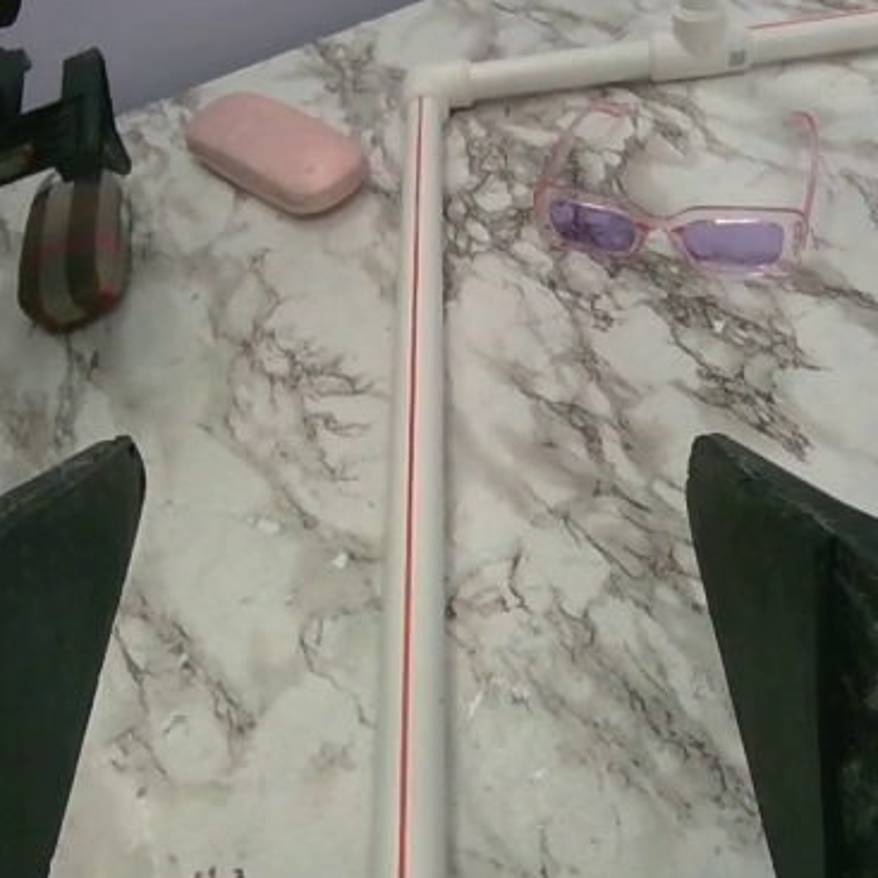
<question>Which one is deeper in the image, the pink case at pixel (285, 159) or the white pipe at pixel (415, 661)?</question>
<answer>the pink case</answer>
